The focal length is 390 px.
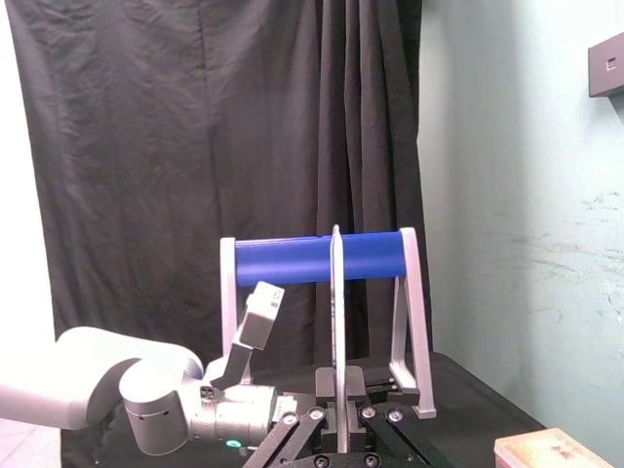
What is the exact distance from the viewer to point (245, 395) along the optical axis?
0.37 meters

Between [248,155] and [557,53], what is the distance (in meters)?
0.87

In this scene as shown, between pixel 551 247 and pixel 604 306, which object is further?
pixel 551 247

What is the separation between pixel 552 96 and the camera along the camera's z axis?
2.615 ft

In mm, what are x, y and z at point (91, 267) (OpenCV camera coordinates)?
(-804, 98, 1365)

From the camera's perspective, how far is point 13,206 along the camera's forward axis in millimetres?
1402

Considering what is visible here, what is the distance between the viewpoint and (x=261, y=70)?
123.1 centimetres

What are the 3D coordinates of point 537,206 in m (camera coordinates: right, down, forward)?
(0.505, -0.077, 0.868)

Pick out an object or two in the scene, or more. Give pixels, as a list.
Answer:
- thermometer [334,293]

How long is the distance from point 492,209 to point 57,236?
1.45m

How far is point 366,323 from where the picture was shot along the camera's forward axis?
1119mm

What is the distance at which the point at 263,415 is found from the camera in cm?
35.9

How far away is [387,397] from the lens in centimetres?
40.4

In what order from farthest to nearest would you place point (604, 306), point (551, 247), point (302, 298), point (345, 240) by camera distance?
point (302, 298)
point (551, 247)
point (604, 306)
point (345, 240)

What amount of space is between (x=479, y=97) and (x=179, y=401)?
1039 mm

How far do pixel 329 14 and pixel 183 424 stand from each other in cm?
108.5

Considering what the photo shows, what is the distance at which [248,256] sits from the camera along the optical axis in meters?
0.58

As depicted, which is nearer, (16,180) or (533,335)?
(533,335)
